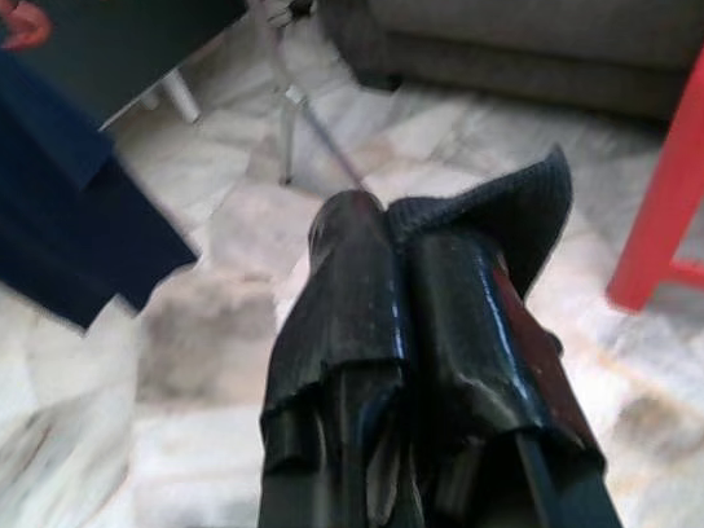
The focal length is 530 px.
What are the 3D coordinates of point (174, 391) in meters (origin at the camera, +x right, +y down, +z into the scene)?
(-0.340, 0.243, 0.994)

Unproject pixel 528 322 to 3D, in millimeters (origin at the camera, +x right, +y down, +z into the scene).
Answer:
(21, 7, 65)

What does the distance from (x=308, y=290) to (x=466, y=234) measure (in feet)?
0.076

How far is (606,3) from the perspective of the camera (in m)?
0.861

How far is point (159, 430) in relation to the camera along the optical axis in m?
0.950

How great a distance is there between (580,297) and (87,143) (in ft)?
2.594

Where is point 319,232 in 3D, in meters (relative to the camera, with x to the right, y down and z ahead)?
(-0.005, -0.005, 0.077)

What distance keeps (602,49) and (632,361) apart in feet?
1.739

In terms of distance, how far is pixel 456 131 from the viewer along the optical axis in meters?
1.246

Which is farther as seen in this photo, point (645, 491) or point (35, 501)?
point (35, 501)

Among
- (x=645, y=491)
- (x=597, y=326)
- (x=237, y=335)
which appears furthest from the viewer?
(x=237, y=335)

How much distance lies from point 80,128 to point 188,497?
0.610 metres

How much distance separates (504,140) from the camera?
3.885 feet

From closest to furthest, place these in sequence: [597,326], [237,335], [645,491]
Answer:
[645,491] < [597,326] < [237,335]

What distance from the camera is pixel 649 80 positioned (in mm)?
936

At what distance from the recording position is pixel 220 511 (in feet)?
2.750

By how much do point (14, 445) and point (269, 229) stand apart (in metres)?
0.672

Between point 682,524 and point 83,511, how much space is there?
0.907 meters

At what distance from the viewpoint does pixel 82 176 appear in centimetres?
61.3

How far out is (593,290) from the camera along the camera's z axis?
91.4 cm

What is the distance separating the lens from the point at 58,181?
0.640m

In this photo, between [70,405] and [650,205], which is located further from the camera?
[70,405]
